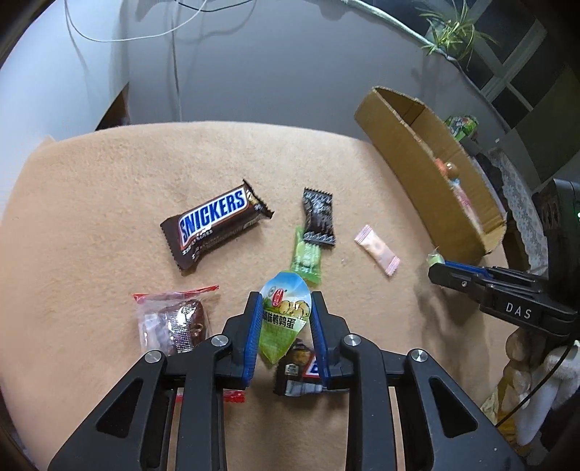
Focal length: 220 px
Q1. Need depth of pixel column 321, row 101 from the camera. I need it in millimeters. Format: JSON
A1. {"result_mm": 584}

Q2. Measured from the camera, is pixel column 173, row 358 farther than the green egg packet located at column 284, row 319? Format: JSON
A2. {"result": false}

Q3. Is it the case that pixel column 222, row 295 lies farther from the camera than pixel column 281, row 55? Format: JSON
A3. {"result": false}

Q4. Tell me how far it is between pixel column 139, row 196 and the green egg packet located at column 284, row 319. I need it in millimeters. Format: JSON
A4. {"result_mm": 145}

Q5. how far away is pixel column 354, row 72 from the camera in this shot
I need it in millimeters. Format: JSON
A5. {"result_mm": 482}

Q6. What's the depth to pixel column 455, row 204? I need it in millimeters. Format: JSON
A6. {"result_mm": 182}

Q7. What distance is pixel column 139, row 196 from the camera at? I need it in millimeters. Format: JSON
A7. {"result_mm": 149}

